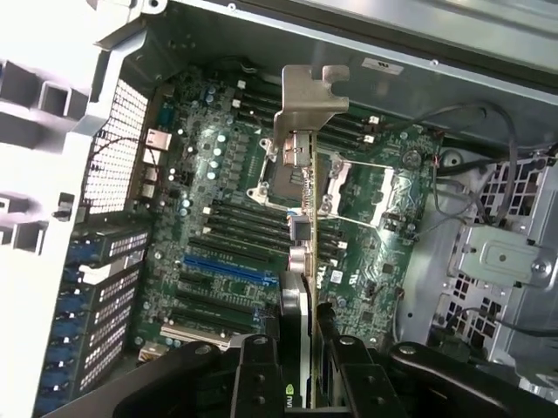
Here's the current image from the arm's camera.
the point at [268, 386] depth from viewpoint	8 centimetres
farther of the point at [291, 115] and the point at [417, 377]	the point at [291, 115]
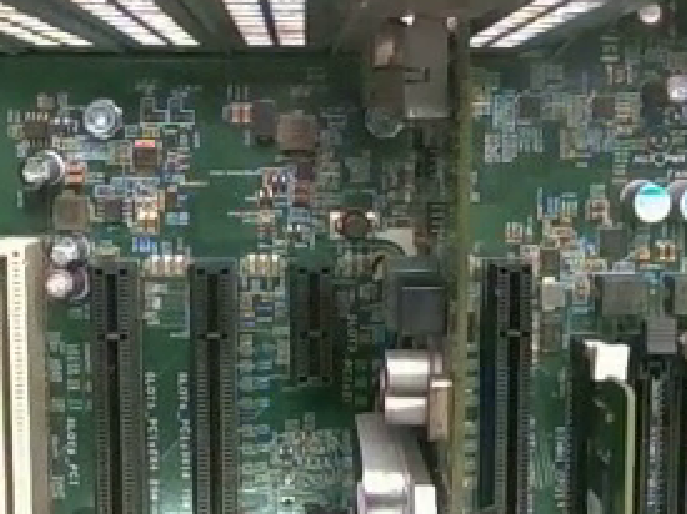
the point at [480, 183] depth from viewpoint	21 centimetres
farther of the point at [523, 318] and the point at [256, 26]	the point at [523, 318]
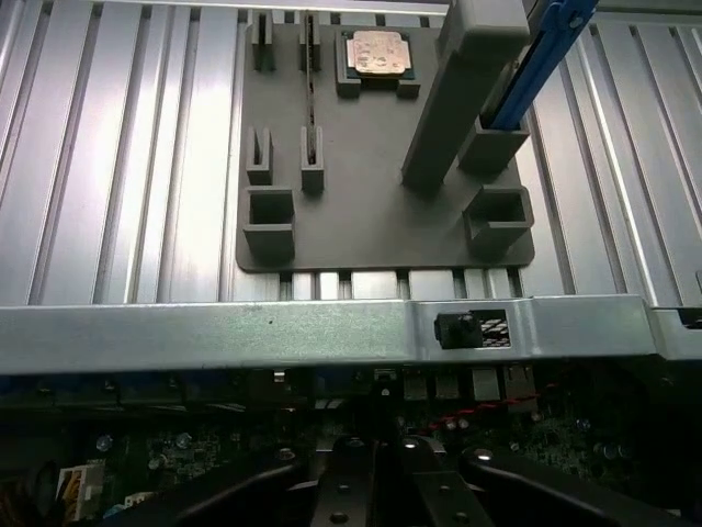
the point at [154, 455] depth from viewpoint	23 centimetres
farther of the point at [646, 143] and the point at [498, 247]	the point at [646, 143]
